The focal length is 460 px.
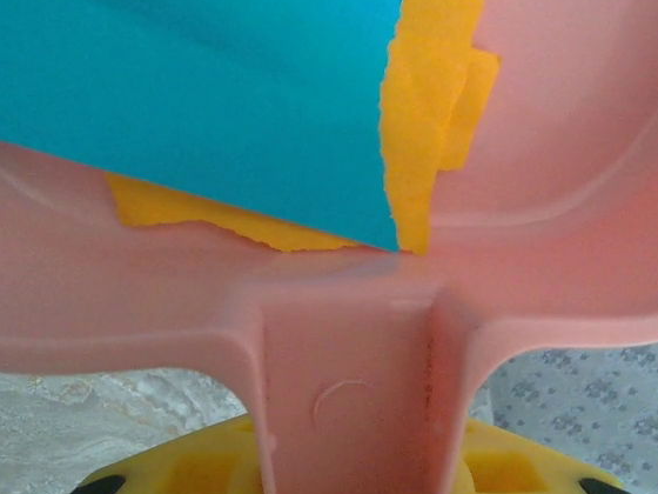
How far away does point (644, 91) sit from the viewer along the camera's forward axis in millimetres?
79

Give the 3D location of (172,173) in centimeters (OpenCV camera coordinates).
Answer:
(-2.5, -1.1, 7.3)

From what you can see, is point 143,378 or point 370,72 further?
point 143,378

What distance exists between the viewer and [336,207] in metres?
0.07

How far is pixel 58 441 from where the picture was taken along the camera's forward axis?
0.33 metres

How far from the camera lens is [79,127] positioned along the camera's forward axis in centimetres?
7.0

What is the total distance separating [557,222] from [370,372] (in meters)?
0.04

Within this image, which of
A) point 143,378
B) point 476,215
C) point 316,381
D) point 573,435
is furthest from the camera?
point 573,435

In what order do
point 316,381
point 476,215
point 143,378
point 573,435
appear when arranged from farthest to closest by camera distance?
point 573,435 → point 143,378 → point 476,215 → point 316,381

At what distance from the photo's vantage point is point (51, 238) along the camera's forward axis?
7.2 centimetres

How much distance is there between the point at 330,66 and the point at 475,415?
31.17 inches

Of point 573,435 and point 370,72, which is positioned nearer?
point 370,72

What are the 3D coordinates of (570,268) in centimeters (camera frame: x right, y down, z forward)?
(3.7, 0.3, 6.8)

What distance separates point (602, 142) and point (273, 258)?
0.06 m

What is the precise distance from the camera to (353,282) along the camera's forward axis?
63 mm

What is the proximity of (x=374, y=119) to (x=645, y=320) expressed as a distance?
0.05 meters

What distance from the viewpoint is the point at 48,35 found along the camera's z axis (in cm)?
6.7

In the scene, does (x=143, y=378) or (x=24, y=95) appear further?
(x=143, y=378)

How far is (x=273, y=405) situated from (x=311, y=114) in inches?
1.72

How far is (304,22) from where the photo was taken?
0.07 meters

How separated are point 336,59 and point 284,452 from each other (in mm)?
58

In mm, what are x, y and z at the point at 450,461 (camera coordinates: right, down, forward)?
(16, 28, 60)

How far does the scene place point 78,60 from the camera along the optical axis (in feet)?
0.22
